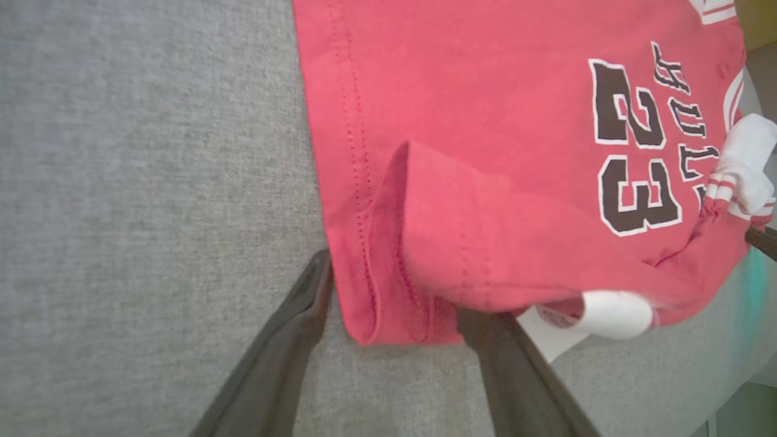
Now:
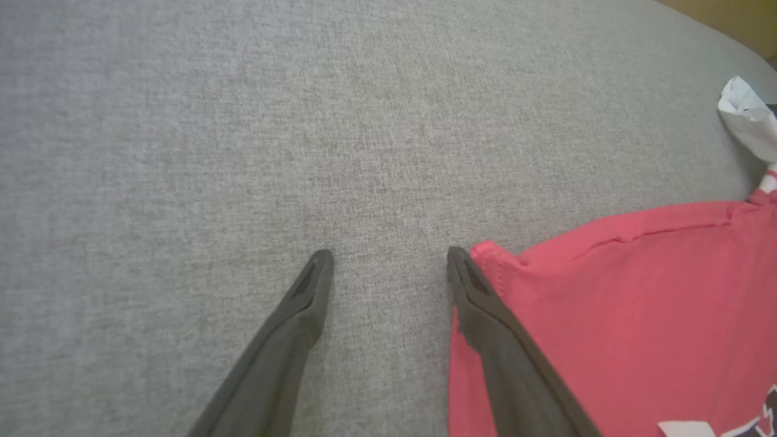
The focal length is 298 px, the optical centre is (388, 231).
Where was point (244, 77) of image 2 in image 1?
out of view
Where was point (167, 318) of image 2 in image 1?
[136, 35]
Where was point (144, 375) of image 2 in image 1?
[105, 80]
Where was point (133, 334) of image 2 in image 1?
[99, 40]
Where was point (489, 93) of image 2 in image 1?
out of view
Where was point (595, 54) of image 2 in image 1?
out of view
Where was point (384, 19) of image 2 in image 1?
out of view
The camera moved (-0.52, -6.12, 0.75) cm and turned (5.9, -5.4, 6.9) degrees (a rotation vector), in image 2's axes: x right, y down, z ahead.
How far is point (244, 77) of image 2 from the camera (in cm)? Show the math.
Match in image 1: out of view, so can't triangulate
Estimated depth ≈ 10.3 cm
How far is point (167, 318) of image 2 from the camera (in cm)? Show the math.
Match in image 1: (136, 35)
Lens distortion: too large to triangulate
Estimated depth ≈ 8.1 cm
